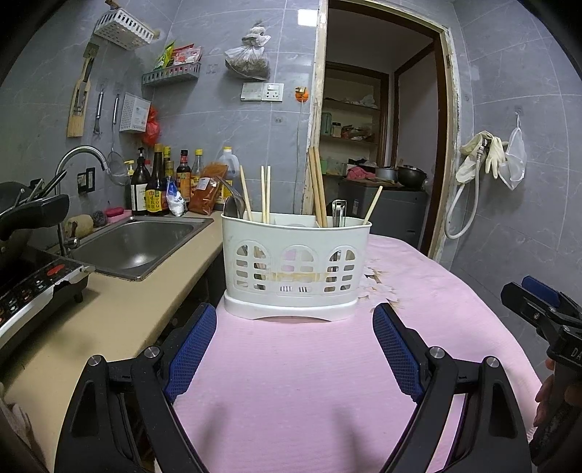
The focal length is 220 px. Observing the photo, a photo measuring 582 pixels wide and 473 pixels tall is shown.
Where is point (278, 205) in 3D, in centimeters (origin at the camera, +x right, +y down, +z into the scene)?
(-5.8, -16.8, 92.0)

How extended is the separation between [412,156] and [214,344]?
1.810 meters

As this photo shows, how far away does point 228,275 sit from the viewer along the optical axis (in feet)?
0.898

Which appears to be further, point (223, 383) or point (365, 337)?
point (365, 337)

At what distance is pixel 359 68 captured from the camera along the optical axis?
1.639 metres

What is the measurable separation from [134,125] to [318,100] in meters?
0.745

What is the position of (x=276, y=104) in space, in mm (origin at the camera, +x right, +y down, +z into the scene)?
(-61, -569, 771)

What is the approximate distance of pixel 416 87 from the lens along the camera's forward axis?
4.104 ft

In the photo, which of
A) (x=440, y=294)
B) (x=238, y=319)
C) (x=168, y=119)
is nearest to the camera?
(x=238, y=319)

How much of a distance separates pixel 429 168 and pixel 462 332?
53.81 inches

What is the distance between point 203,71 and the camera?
2.290 ft

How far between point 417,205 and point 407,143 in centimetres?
63.7

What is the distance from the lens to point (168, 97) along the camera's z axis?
28.74 inches

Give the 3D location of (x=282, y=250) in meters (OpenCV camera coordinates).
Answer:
(-0.011, 0.005, 0.245)

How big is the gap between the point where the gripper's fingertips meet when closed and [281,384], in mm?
106

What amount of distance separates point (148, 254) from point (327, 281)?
2.264ft

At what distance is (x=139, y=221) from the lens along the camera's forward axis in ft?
2.116

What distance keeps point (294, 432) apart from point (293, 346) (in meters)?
0.108

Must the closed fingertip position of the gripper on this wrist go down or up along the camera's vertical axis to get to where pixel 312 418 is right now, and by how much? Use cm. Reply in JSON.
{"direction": "down", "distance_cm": 10.8}

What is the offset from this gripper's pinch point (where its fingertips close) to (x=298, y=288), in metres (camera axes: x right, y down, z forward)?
(0.008, 0.016, 0.131)

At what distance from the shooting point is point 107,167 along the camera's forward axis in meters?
0.564

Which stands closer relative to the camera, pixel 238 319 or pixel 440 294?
pixel 238 319

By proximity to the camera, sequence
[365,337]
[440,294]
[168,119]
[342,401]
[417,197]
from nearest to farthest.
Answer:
[342,401] → [365,337] → [440,294] → [168,119] → [417,197]

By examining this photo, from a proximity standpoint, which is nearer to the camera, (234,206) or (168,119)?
(234,206)

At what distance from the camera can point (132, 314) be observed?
0.758 ft

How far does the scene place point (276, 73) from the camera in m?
0.719

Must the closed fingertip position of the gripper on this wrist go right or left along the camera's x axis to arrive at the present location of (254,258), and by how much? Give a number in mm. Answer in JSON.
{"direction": "left", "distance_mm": 42}
